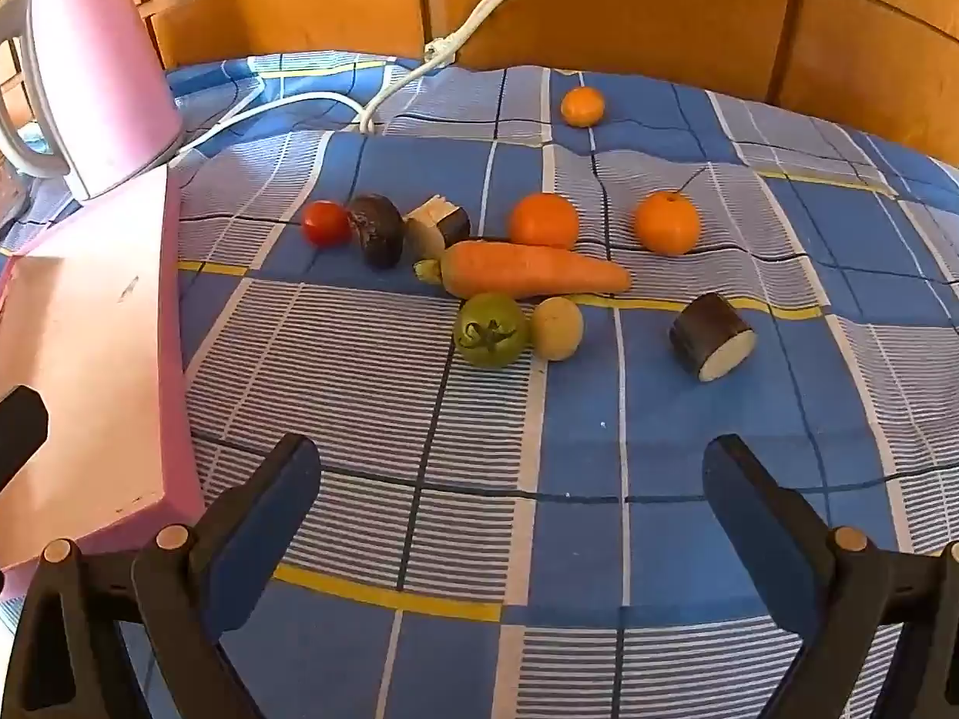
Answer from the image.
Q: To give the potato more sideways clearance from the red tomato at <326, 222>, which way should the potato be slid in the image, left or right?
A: right
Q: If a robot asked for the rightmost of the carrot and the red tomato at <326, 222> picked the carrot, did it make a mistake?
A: no
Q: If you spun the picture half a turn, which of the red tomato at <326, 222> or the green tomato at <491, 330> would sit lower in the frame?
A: the red tomato
